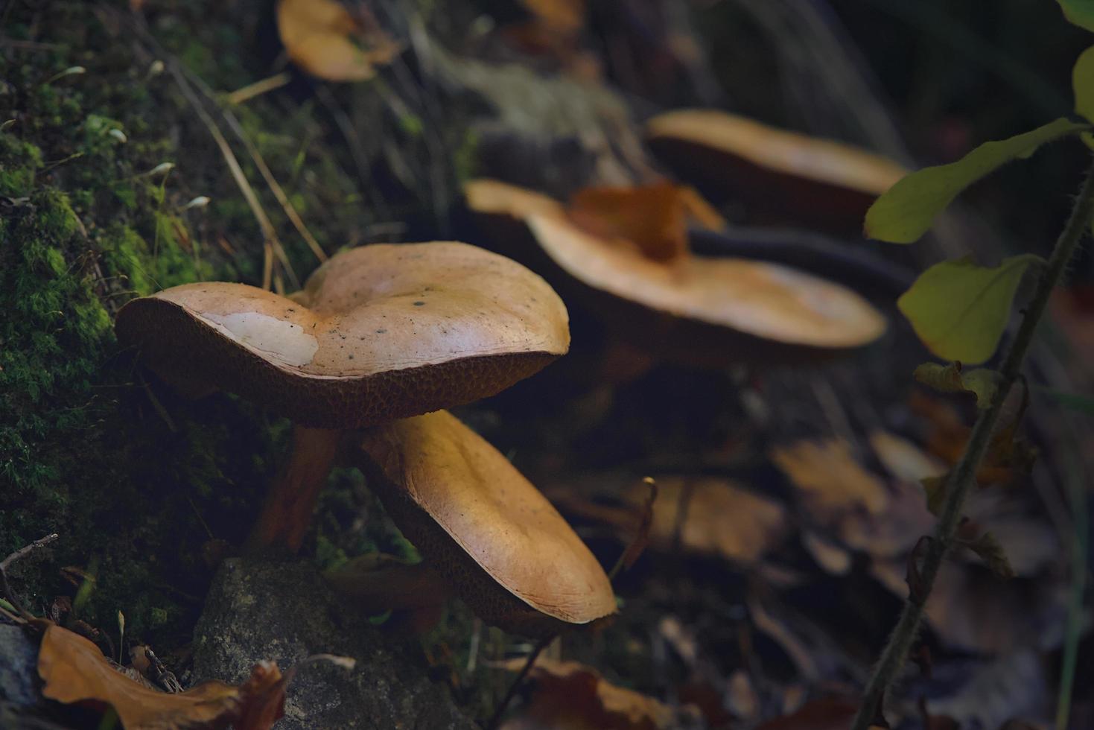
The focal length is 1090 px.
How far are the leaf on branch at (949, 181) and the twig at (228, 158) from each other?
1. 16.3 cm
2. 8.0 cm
1.
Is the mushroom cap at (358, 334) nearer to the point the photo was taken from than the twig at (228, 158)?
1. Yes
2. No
1.
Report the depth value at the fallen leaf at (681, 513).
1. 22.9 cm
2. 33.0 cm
2.
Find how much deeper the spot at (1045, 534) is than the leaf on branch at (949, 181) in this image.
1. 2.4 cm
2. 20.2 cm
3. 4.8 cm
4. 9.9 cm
2.
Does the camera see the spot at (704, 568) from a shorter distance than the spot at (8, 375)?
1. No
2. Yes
1.
